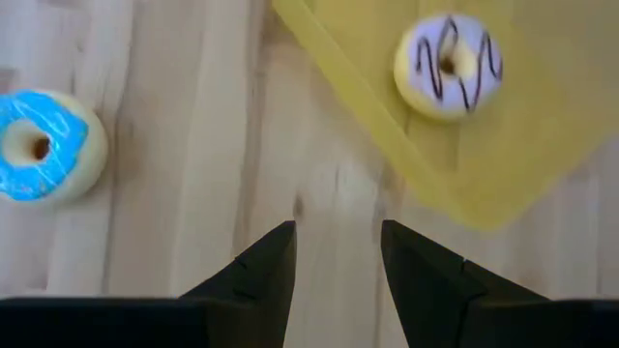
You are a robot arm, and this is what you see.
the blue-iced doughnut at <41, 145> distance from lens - 22.0 cm
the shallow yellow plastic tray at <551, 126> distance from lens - 26.8 cm
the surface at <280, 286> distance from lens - 7.6 cm
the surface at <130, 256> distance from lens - 23.4 cm
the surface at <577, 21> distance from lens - 27.8 cm
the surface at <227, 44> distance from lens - 25.2 cm
